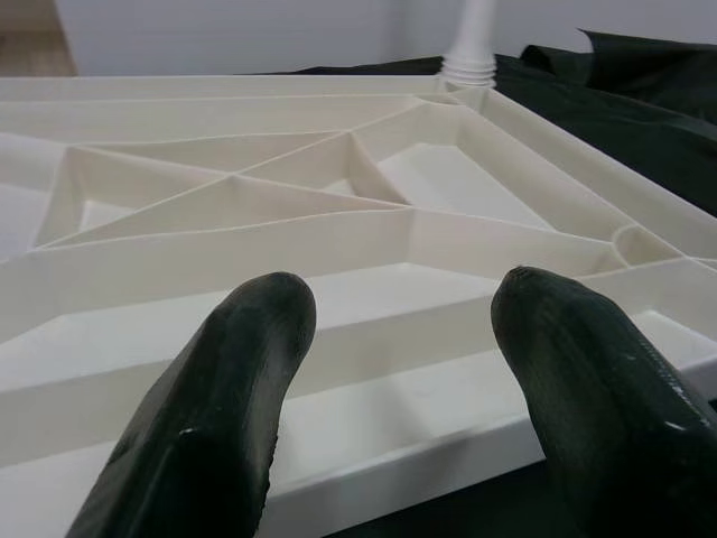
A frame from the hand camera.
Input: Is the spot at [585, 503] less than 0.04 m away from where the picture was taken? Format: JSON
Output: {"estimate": false}
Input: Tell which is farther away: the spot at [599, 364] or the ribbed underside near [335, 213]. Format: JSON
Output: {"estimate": "ribbed underside near [335, 213]"}
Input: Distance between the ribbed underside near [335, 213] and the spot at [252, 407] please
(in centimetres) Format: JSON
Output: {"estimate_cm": 14.3}
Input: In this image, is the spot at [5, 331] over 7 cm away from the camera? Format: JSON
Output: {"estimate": true}
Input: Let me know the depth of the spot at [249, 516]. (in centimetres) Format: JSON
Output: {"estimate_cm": 6.3}
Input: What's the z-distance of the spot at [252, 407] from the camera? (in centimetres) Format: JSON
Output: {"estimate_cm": 6.3}
